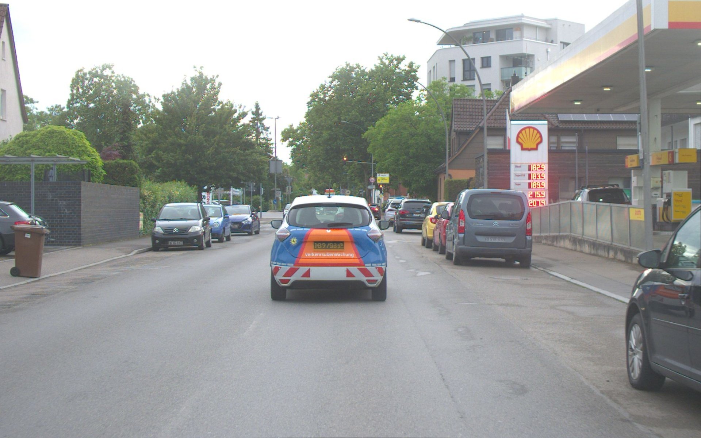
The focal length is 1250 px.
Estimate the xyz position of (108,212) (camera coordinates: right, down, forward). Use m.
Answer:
(-7.80, -0.06, 40.74)

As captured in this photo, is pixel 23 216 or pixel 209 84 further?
pixel 209 84

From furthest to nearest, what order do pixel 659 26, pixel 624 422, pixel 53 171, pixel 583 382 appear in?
pixel 53 171
pixel 659 26
pixel 583 382
pixel 624 422

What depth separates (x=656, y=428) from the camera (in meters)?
8.47

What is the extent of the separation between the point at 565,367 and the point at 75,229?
2887 centimetres

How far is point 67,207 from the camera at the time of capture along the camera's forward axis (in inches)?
1512

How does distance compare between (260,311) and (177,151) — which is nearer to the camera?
(260,311)

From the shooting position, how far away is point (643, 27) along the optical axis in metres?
29.0

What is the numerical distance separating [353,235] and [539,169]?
4076cm

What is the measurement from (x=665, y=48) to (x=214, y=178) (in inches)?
1646

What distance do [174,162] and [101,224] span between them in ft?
104

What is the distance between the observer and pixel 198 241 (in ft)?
128

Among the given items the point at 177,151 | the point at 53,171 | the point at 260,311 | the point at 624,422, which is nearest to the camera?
the point at 624,422

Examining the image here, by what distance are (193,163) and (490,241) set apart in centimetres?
4361

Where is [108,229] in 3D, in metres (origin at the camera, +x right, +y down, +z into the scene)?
(-7.79, 0.46, 40.77)

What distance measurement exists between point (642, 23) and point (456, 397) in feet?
69.3

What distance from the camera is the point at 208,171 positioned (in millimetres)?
70717

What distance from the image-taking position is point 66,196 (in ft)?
126

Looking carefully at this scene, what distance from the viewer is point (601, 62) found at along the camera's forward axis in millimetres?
33840

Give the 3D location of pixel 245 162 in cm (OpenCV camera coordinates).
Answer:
(-590, -299, 7226)

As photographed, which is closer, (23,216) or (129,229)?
(23,216)

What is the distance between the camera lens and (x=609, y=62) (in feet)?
108

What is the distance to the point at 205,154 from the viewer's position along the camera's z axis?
7049 centimetres
